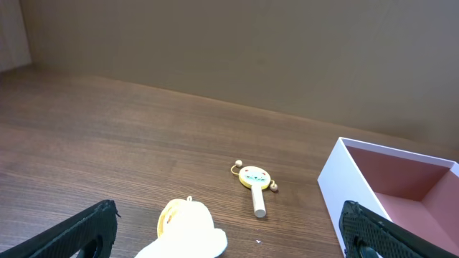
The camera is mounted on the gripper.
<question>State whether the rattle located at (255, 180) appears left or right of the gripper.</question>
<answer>Right.</answer>
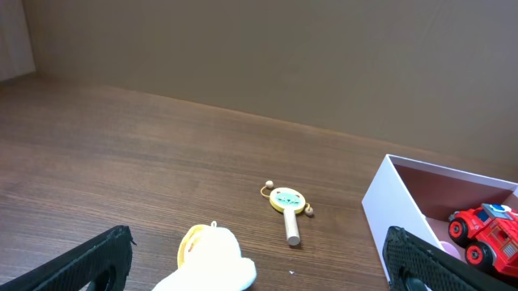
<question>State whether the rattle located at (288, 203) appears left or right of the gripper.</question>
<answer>Right.</answer>
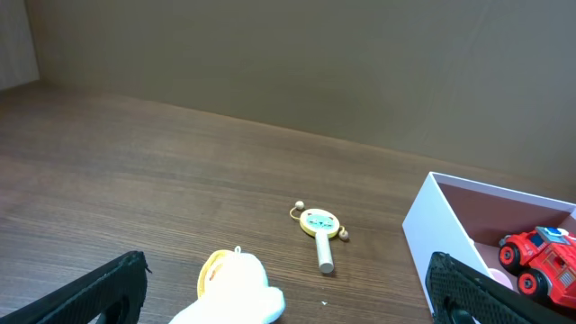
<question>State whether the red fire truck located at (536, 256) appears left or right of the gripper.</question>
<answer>Right.</answer>
